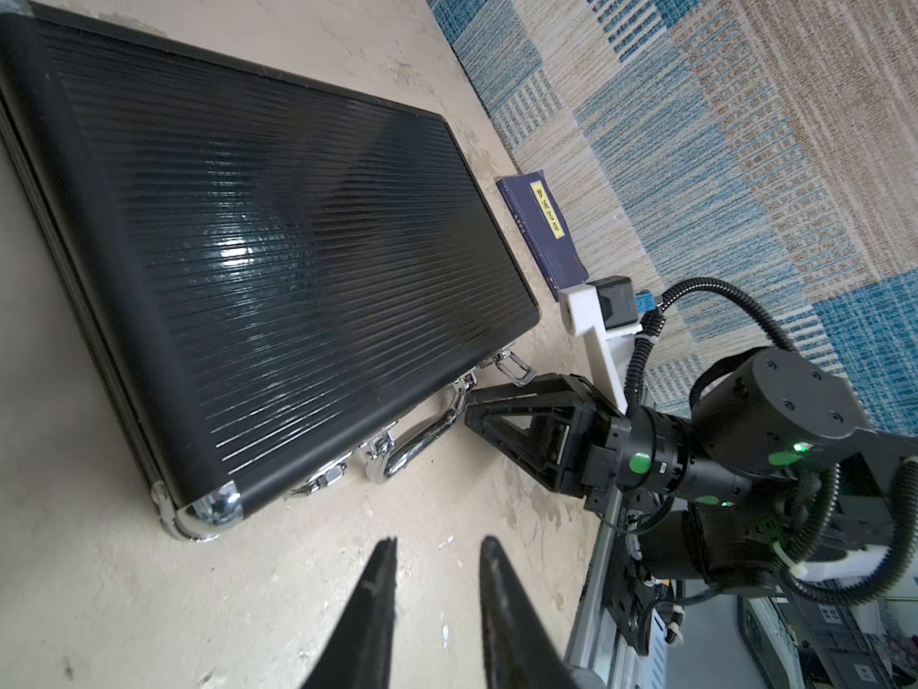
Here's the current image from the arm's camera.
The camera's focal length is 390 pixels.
offset from gripper axis to the black case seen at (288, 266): left: 7.4 cm; up: 3.1 cm
forward end effector travel left to the black case: 11.9 cm
